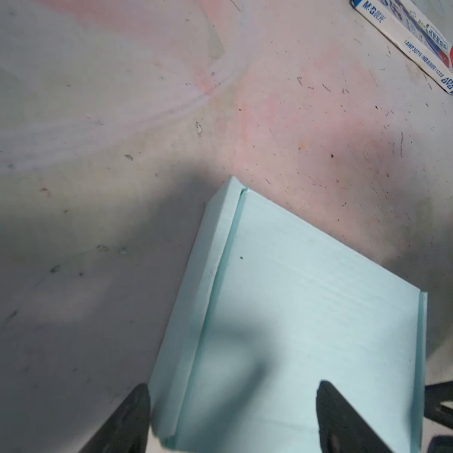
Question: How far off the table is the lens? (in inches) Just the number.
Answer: 5.5

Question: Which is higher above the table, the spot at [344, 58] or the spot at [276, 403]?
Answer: spot at [276, 403]

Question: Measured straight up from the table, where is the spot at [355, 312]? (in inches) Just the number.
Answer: 1.7

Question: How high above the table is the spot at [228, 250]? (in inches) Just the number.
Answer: 1.6

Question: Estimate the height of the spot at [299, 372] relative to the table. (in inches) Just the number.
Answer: 1.6

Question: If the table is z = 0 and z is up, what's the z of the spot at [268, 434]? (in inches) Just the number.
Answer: 1.6

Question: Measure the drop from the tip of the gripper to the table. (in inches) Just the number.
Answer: 1.9

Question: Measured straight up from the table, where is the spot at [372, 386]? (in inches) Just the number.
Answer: 1.7

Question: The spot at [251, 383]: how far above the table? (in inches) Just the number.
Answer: 1.6

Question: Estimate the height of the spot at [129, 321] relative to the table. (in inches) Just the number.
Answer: 0.0

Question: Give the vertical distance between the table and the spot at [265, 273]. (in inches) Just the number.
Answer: 1.6

